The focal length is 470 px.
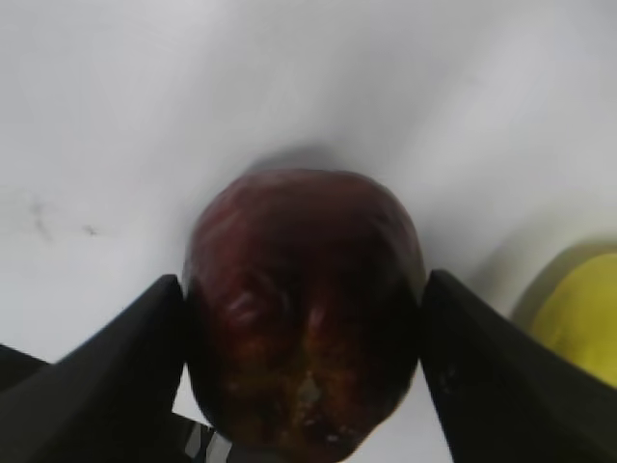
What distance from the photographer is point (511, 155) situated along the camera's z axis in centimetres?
16.4

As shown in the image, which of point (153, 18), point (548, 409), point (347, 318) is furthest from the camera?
point (153, 18)

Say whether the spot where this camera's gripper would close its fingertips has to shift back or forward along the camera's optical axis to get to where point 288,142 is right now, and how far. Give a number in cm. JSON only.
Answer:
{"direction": "forward", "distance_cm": 4.1}

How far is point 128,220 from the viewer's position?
17.1cm

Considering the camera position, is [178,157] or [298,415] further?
[178,157]

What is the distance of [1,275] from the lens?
177mm

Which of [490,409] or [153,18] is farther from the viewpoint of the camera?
[153,18]

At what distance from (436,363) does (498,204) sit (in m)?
0.088

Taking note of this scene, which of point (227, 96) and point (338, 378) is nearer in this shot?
point (338, 378)

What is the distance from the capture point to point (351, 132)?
16.1 cm

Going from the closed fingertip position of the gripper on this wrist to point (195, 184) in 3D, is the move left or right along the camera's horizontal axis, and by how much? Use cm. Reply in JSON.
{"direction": "left", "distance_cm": 4.0}

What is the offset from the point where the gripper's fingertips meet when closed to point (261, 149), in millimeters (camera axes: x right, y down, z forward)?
(-16, -47, 41)

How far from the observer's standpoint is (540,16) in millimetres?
147

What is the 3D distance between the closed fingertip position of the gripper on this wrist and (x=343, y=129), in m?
0.068

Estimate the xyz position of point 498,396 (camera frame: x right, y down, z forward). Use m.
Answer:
(0.030, 0.029, 0.075)

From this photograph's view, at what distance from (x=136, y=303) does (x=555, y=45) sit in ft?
0.468

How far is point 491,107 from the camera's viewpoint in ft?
0.516

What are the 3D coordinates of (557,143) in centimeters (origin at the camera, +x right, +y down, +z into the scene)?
(8.3, -2.4, 16.1)

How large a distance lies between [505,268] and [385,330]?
0.327ft

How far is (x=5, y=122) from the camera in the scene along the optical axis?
156mm

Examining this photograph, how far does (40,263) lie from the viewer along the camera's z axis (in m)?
0.176

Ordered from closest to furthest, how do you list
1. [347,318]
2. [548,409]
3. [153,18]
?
[548,409], [347,318], [153,18]

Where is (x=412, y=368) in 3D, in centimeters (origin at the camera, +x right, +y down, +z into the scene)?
(2.4, 3.7, 11.2)

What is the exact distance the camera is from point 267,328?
0.096 m

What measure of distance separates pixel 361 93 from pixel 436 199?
0.157 feet

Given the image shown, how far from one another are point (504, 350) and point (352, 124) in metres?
0.095

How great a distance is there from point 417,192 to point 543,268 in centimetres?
5.9
